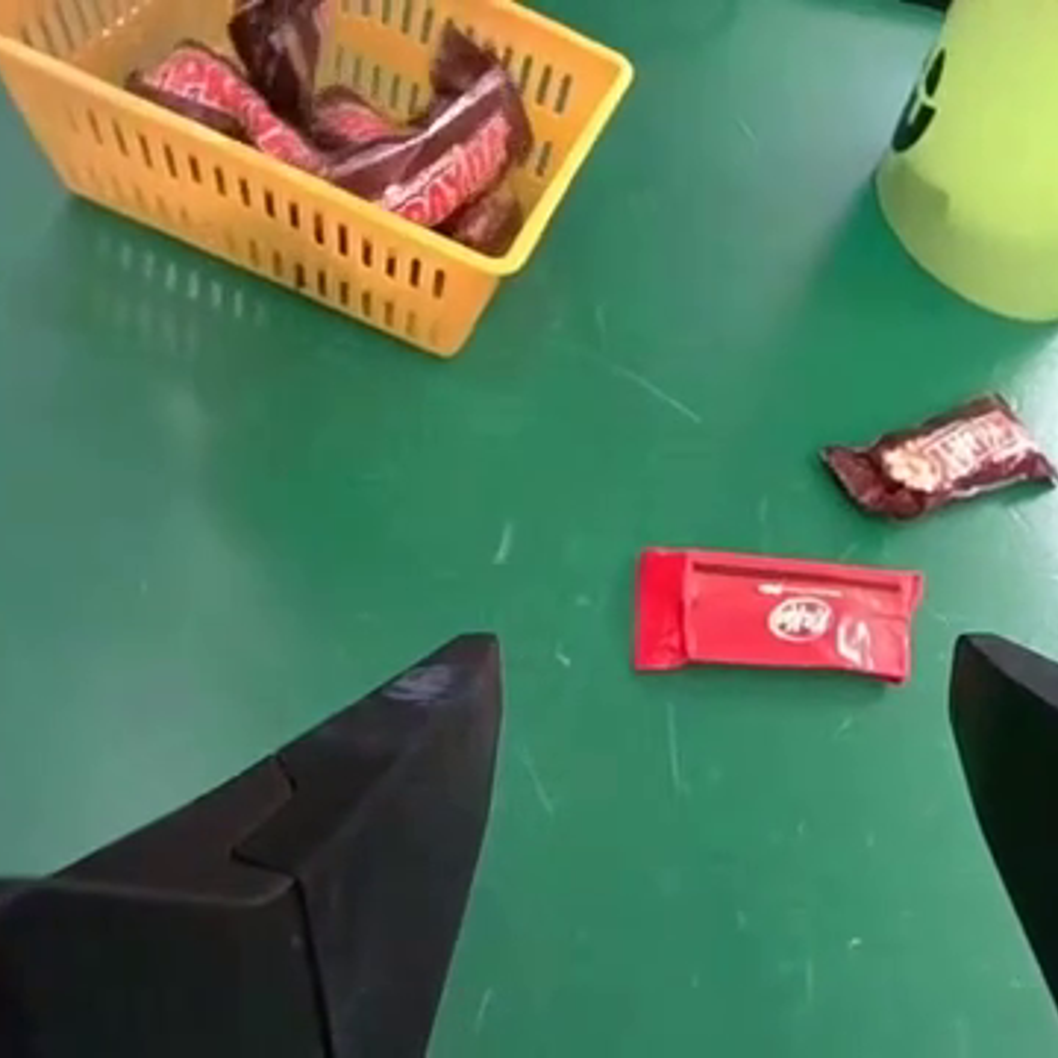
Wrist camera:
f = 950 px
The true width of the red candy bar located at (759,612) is 3.2 centimetres.
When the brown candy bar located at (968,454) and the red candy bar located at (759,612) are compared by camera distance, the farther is the brown candy bar.
